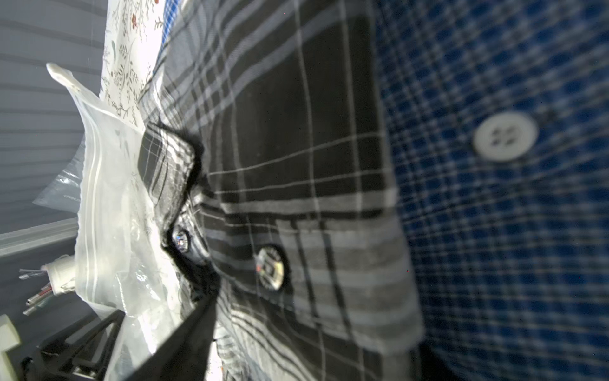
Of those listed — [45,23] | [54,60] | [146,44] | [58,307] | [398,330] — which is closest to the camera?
[398,330]

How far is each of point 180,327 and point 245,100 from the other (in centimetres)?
7.6

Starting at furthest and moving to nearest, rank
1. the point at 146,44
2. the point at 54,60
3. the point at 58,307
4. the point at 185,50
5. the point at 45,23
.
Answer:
the point at 58,307, the point at 54,60, the point at 45,23, the point at 146,44, the point at 185,50

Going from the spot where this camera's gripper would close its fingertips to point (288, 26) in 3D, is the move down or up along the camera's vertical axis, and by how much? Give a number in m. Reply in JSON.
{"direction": "up", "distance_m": 0.090}

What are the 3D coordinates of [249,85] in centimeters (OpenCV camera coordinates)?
(-1.5, -2.9, 6.5)

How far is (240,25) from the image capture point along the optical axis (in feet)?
0.215

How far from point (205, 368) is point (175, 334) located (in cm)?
2.5

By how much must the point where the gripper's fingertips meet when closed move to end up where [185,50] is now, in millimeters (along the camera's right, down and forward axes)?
(-51, -108, 0)

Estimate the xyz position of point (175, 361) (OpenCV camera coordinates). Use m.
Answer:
(-0.037, 0.049, 0.065)

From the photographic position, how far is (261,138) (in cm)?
6.6

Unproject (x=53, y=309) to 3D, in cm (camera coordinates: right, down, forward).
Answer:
(-75.1, 34.8, 65.4)

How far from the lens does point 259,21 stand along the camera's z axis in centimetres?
6.1

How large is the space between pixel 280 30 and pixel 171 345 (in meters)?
0.093

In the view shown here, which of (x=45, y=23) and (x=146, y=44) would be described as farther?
(x=45, y=23)

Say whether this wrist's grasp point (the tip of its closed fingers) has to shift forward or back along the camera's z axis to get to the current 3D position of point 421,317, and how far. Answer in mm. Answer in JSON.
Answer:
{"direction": "back", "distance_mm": 39}

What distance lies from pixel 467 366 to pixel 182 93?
0.504ft

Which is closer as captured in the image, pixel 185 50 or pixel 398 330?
pixel 398 330

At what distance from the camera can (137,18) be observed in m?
0.244

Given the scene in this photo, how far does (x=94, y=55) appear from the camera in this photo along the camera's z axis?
35.8 centimetres

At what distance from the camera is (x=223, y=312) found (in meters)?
0.113

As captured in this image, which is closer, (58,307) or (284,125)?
(284,125)

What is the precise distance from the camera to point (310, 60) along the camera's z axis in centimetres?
5.3

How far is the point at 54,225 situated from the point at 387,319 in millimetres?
1084

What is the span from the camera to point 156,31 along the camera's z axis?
22.4cm

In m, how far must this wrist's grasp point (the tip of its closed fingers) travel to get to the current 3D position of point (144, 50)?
0.308

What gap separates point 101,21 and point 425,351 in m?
0.516

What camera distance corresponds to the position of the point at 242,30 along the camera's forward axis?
65mm
